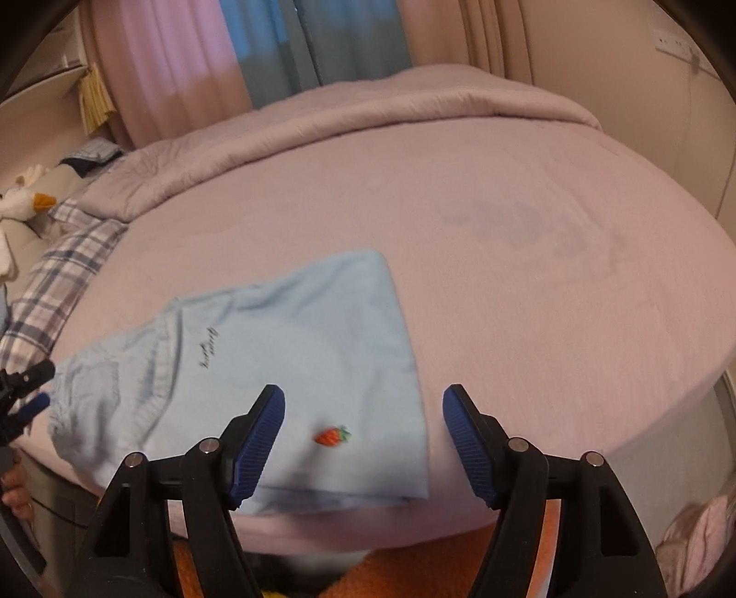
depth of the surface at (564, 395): 4.8 in
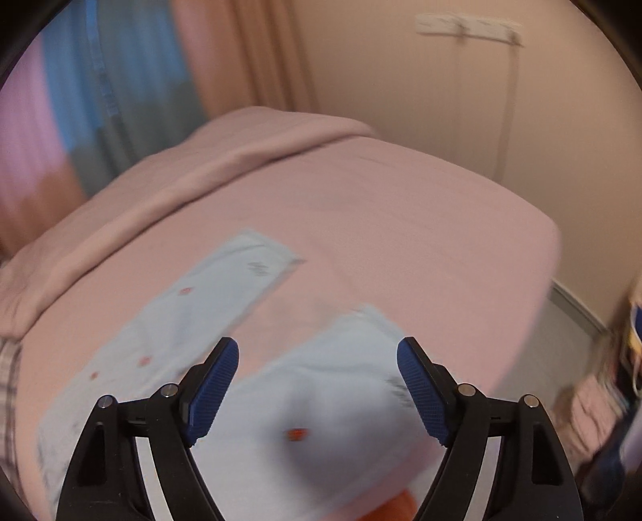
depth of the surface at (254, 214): 16.4 in
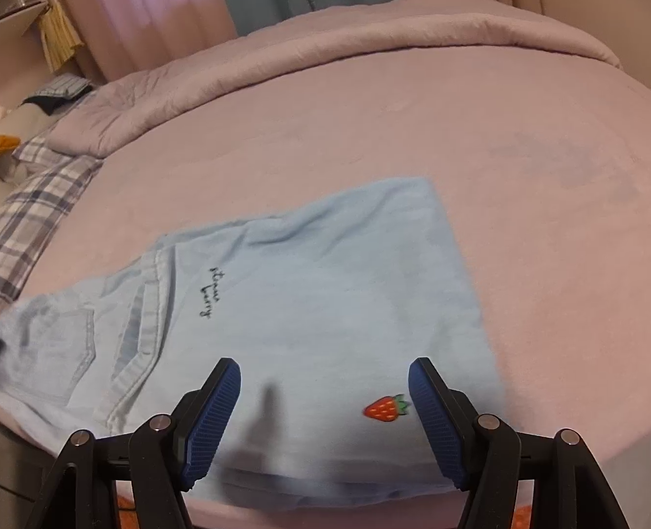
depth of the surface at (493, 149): 7.8 in
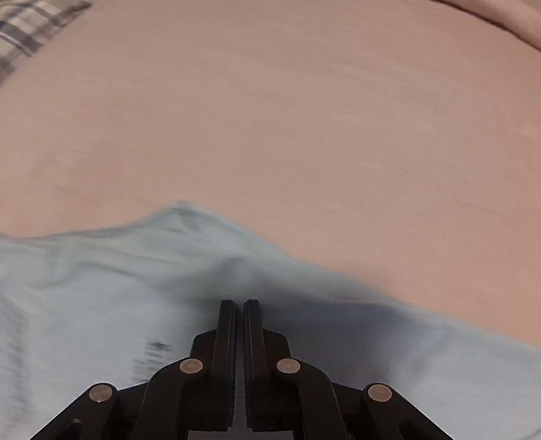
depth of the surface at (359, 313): 4.4 in
